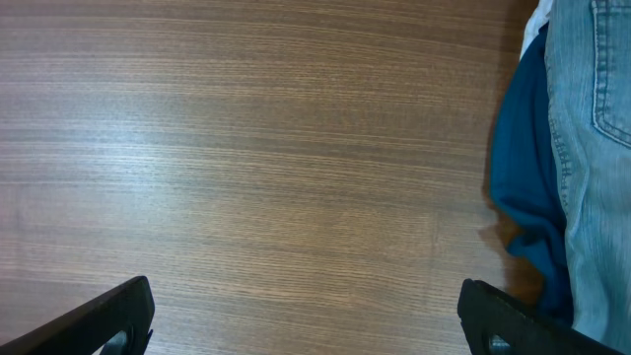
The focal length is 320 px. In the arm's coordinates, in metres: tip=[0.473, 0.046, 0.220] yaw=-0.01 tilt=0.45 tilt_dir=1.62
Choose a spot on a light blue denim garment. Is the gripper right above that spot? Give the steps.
Light blue denim garment: at (588, 47)
Where the gripper would land: (319, 217)
Offset right in the image ≈ 0.225 m
Offset up in the image ≈ 0.150 m
Image right, in the arm's axes = (cos(yaw), sin(yaw)) = (cos(-0.01), sin(-0.01)) = (1.000, -0.010)
Image up, in the arm's axes = (-sin(yaw), cos(yaw)) = (0.010, 1.000)
Move = offset right × image right + offset up × image up = 0.225 × (1.000, -0.010) + 0.150 × (0.010, 1.000) = (0.227, 0.148) m
Target = tip + move = (0.473, 0.046) + (0.227, 0.148) = (0.700, 0.194) m
Distance to move = √(0.227² + 0.148²) = 0.271 m
Lined up (within 0.02 m)? 0.271 ≥ 0.02, so no
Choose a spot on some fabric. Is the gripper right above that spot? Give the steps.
Fabric: at (525, 193)
Where the gripper would land: (319, 217)
Offset right in the image ≈ 0.191 m
Offset up in the image ≈ 0.027 m
Image right, in the arm's axes = (cos(yaw), sin(yaw)) = (cos(-0.01), sin(-0.01)) = (1.000, -0.010)
Image up, in the arm's axes = (-sin(yaw), cos(yaw)) = (0.010, 1.000)
Move = offset right × image right + offset up × image up = 0.191 × (1.000, -0.010) + 0.027 × (0.010, 1.000) = (0.191, 0.025) m
Target = tip + move = (0.473, 0.046) + (0.191, 0.025) = (0.664, 0.071) m
Distance to move = √(0.191² + 0.025²) = 0.193 m
Lined up (within 0.02 m)? 0.193 ≥ 0.02, so no
